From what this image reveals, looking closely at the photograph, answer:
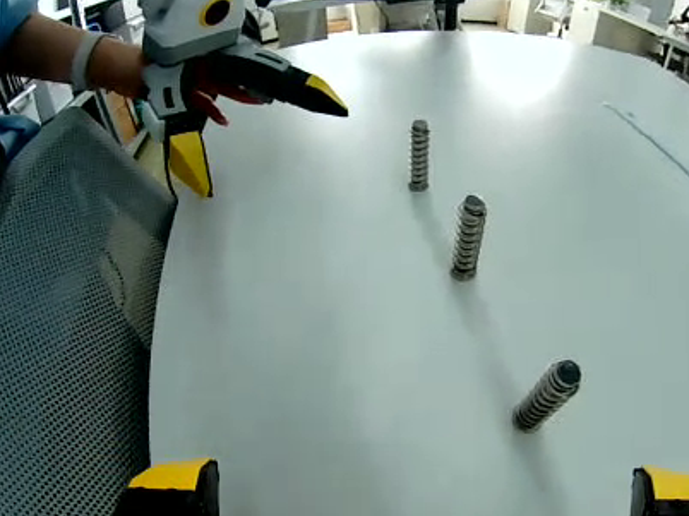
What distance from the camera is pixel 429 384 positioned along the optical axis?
0.180 m

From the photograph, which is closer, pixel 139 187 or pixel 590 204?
pixel 590 204

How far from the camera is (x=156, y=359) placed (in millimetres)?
213

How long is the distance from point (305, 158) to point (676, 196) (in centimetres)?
39.5

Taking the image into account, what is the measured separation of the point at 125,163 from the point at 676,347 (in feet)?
1.553

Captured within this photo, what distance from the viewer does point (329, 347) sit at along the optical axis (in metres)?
0.204

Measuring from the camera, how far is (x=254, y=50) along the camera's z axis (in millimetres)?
265

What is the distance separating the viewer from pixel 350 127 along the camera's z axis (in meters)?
0.381

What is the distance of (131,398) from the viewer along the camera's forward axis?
0.220 meters

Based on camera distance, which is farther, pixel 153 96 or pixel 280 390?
pixel 153 96

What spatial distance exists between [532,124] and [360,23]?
3.942 m

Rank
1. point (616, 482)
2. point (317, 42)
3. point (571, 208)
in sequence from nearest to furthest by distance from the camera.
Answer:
point (616, 482) → point (571, 208) → point (317, 42)

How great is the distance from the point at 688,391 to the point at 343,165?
331 millimetres

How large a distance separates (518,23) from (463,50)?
414.9cm

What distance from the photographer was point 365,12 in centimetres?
320.6

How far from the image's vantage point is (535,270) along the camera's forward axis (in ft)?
0.729

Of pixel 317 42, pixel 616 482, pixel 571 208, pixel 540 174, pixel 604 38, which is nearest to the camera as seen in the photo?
pixel 616 482

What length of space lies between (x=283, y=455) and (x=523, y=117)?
1.389 ft

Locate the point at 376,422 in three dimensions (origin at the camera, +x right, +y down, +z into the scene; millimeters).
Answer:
(14, 83, 170)

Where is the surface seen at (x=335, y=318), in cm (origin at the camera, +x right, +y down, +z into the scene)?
(-0.6, 3.6, 21.7)

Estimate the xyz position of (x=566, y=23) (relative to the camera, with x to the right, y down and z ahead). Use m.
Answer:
(2.196, -2.664, 2.794)

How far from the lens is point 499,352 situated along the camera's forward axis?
7.32 inches

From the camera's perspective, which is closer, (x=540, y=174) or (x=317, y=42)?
(x=540, y=174)
